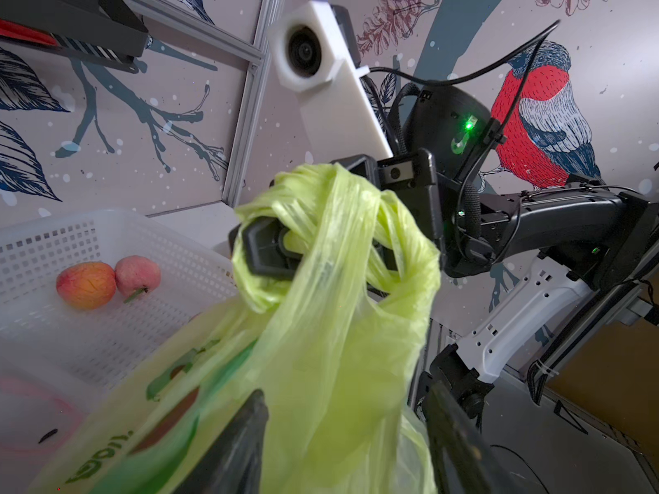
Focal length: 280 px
The camera's distance to point (260, 212) comes out to 9.5 centimeters.
Seen from the camera, point (589, 373) lies at a depth of 67.3 centimeters.
Of point (581, 403) and point (334, 92), the one nearer the lens is point (334, 92).
The depth of point (329, 97) is 15.2 centimeters.
The distance from the camera to point (230, 56) is 74.1 centimeters.
From the look of it, point (257, 227) is 9.4 centimeters from the camera.
